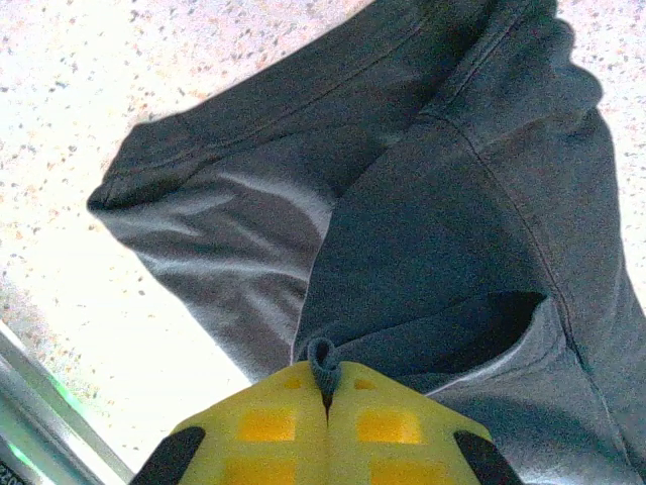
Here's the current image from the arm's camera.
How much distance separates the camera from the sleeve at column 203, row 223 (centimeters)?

18 centimeters.

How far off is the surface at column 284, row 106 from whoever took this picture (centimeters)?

19 centimeters.

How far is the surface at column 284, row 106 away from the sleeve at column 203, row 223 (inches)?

3 inches.

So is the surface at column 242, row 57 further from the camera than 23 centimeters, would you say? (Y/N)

N.

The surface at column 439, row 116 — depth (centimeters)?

19 centimeters.

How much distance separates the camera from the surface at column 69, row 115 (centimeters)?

17 centimeters.

